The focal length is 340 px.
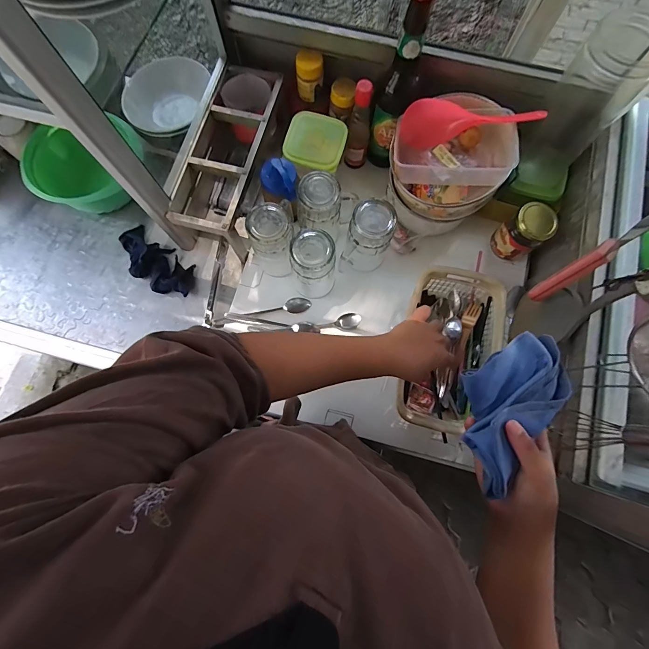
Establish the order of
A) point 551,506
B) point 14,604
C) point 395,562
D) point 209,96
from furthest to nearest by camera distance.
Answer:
point 209,96
point 551,506
point 395,562
point 14,604

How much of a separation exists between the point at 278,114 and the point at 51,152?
0.421m

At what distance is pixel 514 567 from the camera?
0.334 meters

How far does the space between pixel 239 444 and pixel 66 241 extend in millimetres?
620

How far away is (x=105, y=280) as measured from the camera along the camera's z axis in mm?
616

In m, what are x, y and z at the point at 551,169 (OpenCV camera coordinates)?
(0.367, -0.250, 0.545)

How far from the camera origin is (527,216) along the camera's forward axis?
0.538 m

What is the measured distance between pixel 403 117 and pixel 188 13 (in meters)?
0.476

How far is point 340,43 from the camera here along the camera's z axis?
20.51 inches

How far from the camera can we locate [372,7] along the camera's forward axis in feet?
1.770

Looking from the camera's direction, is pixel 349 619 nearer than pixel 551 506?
Yes

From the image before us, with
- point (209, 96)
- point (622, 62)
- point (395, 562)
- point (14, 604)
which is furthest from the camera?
point (209, 96)

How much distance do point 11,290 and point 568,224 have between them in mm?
966

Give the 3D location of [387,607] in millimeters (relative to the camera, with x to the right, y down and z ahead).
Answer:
(35, 160, 191)

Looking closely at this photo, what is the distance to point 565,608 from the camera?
1244mm

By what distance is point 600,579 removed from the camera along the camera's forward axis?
129.0cm

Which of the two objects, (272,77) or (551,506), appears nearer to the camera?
(551,506)

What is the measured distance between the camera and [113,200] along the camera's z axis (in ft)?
2.007

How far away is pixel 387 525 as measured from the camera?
23.0cm

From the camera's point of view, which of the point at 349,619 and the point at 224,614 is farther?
the point at 349,619

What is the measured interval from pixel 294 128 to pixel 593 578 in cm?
185.8

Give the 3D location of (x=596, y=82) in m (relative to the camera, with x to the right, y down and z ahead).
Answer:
(0.342, -0.304, 0.423)

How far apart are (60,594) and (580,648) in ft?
6.098
